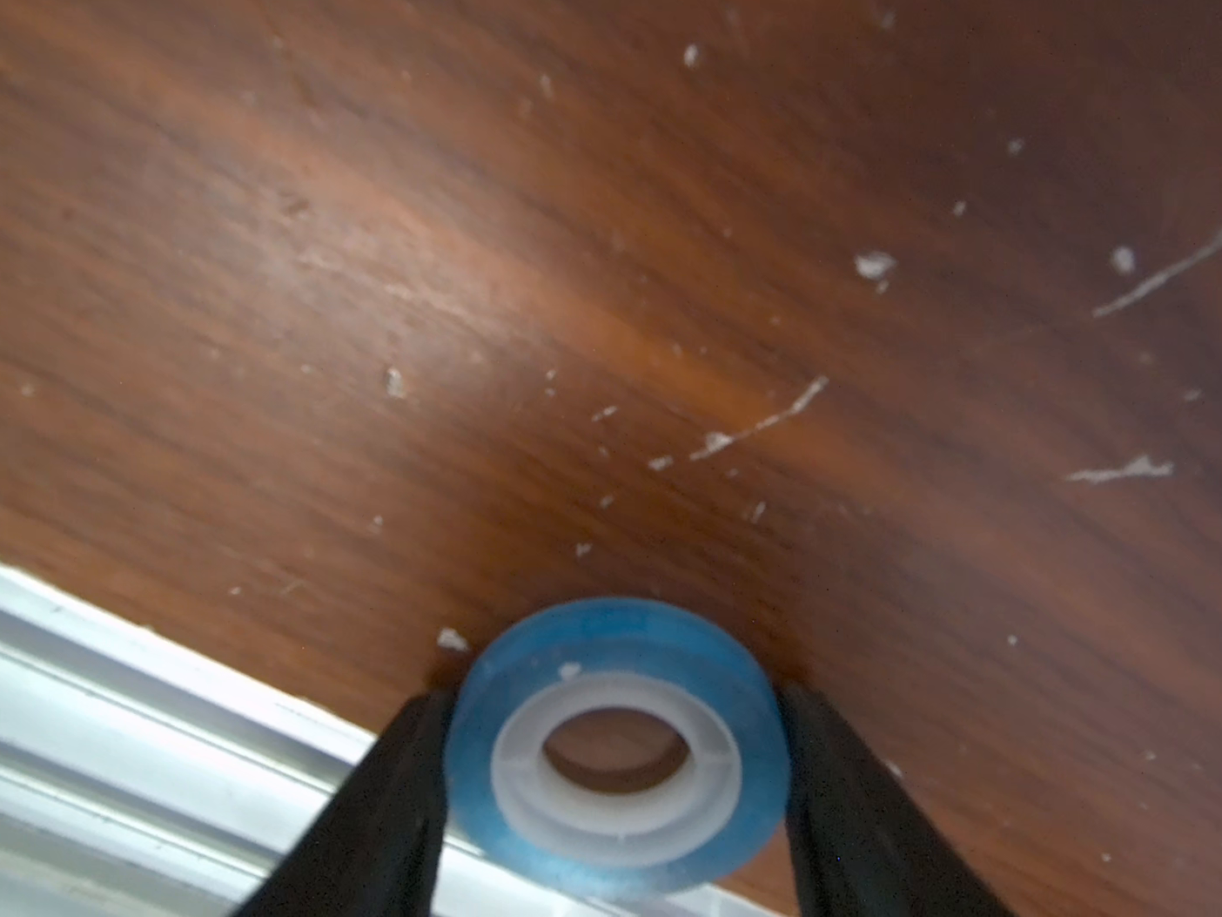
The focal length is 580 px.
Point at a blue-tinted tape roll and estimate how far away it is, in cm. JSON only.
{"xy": [607, 646], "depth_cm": 8.4}
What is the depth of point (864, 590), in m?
0.091
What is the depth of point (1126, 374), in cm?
8.0
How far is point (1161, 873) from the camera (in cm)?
11.2
